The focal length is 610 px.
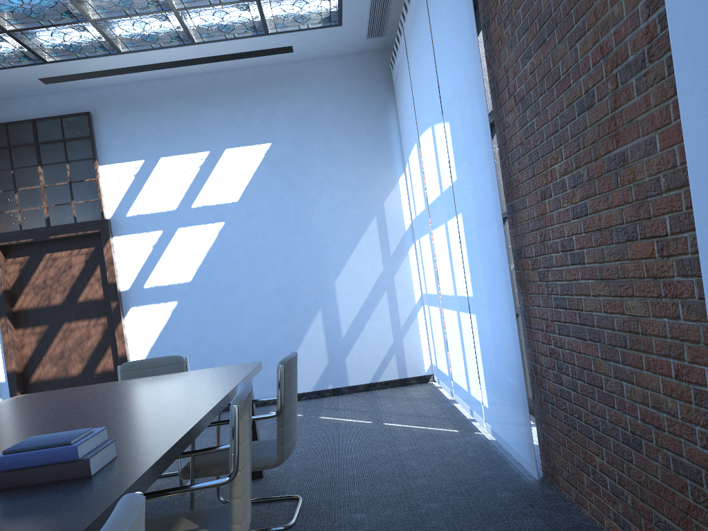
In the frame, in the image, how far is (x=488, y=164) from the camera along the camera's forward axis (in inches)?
141

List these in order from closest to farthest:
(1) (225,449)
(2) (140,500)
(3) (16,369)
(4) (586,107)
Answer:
1. (2) (140,500)
2. (4) (586,107)
3. (1) (225,449)
4. (3) (16,369)

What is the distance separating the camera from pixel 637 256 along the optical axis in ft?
6.96

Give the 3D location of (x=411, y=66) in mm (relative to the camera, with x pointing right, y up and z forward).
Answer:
(540, 2119, 5796)

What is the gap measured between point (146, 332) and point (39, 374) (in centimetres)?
137

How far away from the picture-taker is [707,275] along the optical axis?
5.28 ft

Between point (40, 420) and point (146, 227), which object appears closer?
point (40, 420)

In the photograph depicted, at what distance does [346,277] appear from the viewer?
287 inches

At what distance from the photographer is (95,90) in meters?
7.21

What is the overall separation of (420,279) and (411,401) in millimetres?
1547

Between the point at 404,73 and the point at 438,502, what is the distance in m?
4.46

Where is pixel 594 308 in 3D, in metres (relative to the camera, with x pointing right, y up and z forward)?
(1.00, -0.08, 2.54)

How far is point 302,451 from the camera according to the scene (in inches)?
194

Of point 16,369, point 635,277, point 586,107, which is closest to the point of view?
point 635,277

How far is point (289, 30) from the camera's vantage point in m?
6.42

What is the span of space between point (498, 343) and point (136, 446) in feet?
8.06

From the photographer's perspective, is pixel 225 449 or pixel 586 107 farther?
pixel 225 449

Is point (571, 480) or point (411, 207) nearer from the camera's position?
point (571, 480)

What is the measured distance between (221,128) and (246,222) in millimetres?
1148

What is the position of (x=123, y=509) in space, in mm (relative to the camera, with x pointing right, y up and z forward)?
(-415, -396, 1103)

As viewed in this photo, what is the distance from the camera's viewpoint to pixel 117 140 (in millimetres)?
7216

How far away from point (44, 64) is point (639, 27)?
6288mm

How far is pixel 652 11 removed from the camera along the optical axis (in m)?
1.83
